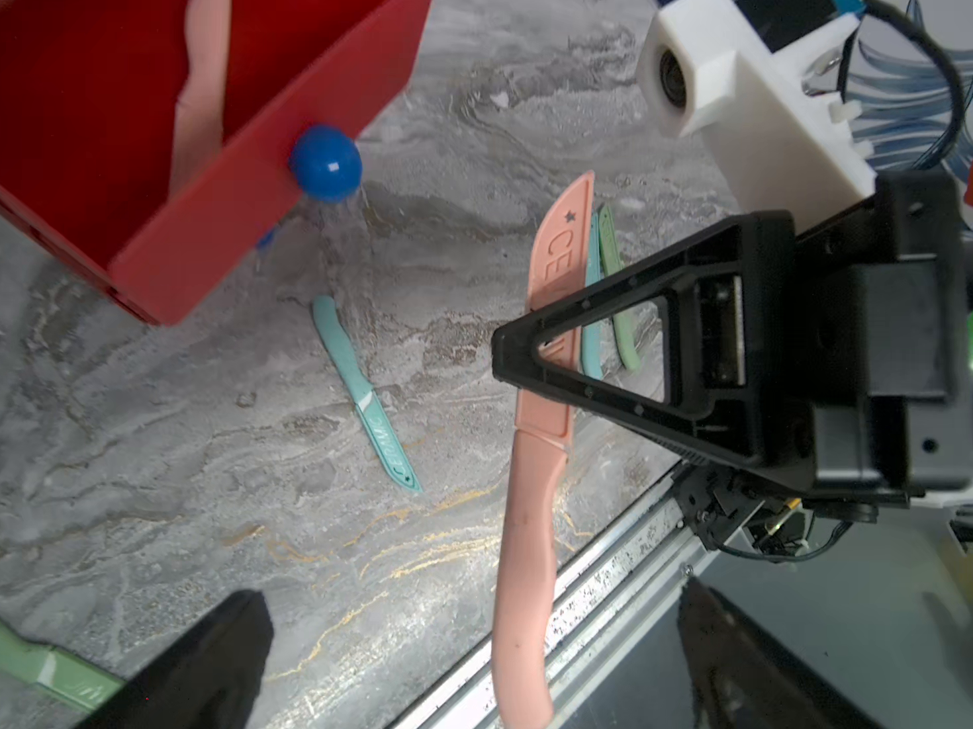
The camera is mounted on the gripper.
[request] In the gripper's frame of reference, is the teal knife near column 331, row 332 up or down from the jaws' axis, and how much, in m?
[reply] 0.053 m down
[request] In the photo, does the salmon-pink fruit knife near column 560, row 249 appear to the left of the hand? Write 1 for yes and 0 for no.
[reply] 0
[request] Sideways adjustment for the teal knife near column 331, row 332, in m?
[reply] 0.120 m to the left
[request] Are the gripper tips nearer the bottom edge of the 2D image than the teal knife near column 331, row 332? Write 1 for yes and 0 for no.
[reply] 1
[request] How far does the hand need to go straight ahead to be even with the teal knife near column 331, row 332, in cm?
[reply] 27.2 cm
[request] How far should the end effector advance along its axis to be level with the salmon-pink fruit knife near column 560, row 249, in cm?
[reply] 10.8 cm
